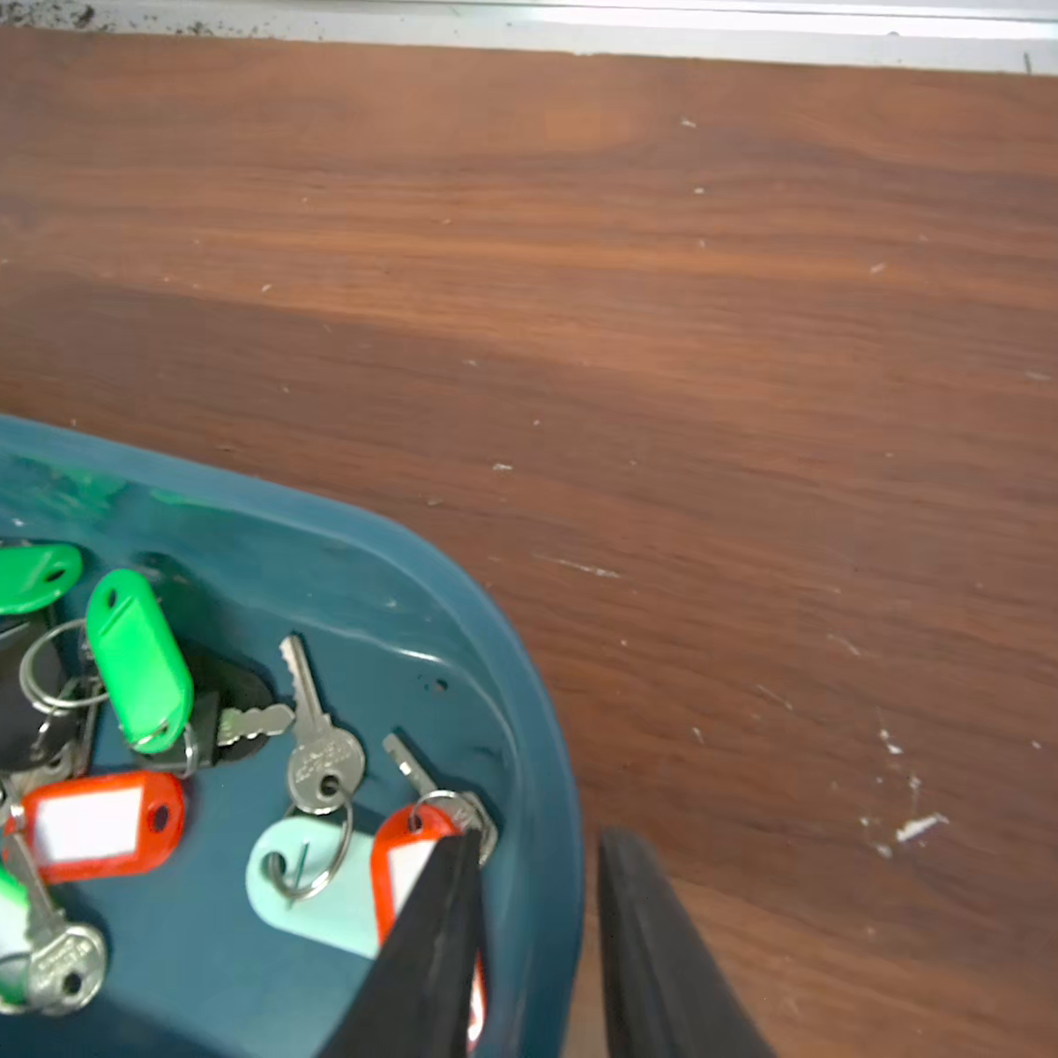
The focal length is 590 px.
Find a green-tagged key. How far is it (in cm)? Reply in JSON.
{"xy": [137, 655], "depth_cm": 15.0}
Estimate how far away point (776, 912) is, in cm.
12.8
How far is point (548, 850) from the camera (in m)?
0.08
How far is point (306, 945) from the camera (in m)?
0.14
